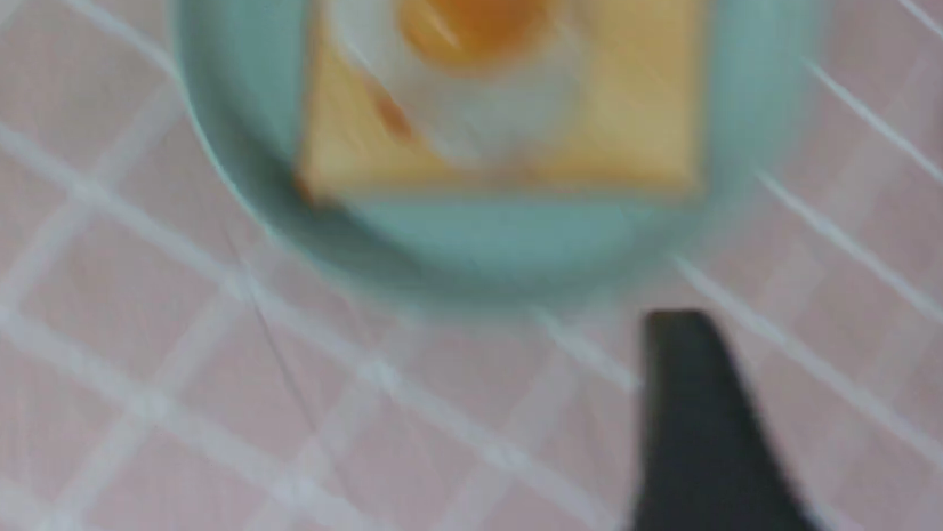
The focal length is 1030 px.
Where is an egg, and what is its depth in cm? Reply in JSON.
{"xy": [458, 15], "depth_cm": 26.7}
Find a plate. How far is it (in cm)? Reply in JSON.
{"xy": [443, 252], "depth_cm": 30.5}
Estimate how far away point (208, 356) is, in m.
0.291
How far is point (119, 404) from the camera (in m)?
0.284
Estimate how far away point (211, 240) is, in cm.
29.1
